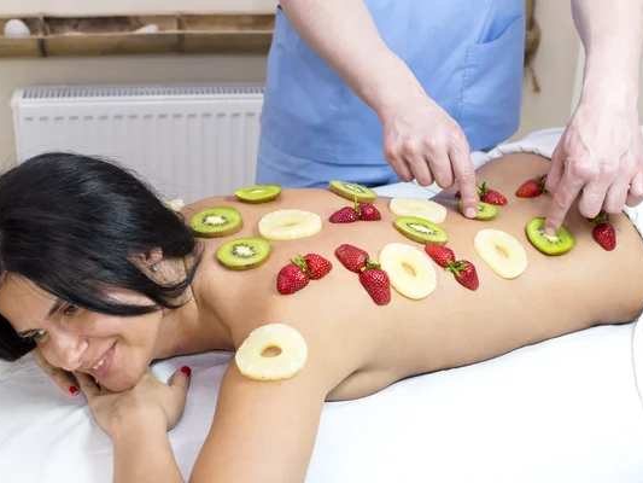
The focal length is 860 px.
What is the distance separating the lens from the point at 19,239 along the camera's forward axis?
3.88 ft

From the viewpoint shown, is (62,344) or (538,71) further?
(538,71)

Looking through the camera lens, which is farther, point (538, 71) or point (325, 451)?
point (538, 71)

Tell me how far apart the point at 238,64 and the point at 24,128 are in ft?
2.51

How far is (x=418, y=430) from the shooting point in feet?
4.07

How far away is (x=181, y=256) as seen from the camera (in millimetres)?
1339

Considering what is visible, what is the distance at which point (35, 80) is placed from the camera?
116 inches

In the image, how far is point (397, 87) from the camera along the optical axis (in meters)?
1.44

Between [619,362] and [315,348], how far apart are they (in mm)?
535

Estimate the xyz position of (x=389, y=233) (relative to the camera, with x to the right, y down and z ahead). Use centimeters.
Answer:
(11, -1, 140)

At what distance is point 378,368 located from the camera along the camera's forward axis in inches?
51.9

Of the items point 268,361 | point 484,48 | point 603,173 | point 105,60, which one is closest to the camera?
point 268,361

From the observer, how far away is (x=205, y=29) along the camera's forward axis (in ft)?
9.68

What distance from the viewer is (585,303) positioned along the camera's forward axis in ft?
4.78

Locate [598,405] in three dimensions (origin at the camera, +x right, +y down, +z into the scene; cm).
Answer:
(43, 25, 132)

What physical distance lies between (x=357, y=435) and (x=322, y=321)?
17 cm

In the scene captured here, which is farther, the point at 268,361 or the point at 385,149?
the point at 385,149

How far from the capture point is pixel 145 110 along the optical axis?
2913mm

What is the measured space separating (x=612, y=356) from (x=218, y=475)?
2.32 ft

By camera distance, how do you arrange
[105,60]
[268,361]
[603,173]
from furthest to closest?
[105,60]
[603,173]
[268,361]

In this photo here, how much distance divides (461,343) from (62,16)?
2.06 m

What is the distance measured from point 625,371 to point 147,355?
76 centimetres

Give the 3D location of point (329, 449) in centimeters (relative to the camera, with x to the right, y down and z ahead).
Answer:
(1, 29, 121)
